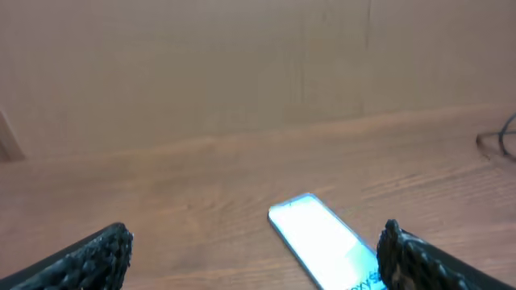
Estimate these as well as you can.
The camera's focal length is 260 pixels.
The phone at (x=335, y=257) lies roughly 23 centimetres from the fingertips.
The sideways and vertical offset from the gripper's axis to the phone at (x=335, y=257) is 9 centimetres to the right and 17 centimetres down.
